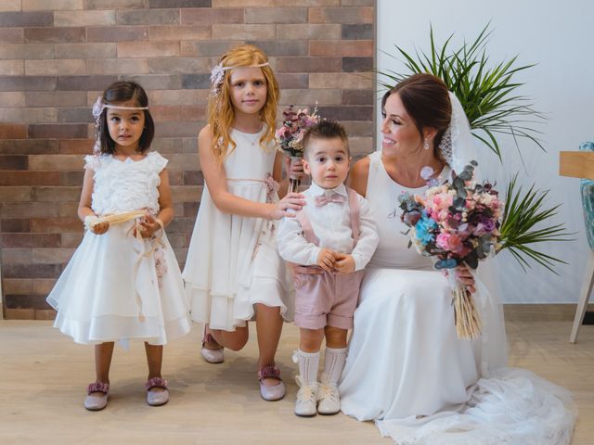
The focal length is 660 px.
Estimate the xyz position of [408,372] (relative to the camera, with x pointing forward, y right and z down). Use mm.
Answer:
(2477, 423, 566)

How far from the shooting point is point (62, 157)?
13.2 ft

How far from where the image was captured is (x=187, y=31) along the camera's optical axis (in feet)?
12.9

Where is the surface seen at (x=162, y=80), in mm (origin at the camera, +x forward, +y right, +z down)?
(3973, -813, -863)

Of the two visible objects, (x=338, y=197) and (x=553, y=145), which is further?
(x=553, y=145)

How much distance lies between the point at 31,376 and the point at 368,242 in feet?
5.65

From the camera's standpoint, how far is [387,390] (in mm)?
2523

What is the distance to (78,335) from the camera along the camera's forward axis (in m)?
2.60

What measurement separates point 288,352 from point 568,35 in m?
2.51

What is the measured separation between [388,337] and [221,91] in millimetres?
1309

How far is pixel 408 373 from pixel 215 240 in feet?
3.45

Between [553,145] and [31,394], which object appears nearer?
[31,394]

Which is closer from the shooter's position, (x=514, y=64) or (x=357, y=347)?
(x=357, y=347)

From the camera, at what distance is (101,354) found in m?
2.75

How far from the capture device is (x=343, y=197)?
8.79 feet

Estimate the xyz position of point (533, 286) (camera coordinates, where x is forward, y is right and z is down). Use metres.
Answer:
(4.08, 1.47, 0.40)

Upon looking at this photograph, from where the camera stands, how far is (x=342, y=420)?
102 inches

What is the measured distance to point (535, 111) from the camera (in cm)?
396

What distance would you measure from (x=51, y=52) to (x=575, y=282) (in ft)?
11.5

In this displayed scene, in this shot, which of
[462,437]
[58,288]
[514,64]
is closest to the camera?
[462,437]

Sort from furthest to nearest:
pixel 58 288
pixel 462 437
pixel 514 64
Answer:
pixel 514 64 > pixel 58 288 > pixel 462 437

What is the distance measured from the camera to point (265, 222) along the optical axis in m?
2.97

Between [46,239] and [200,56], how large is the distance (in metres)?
1.49
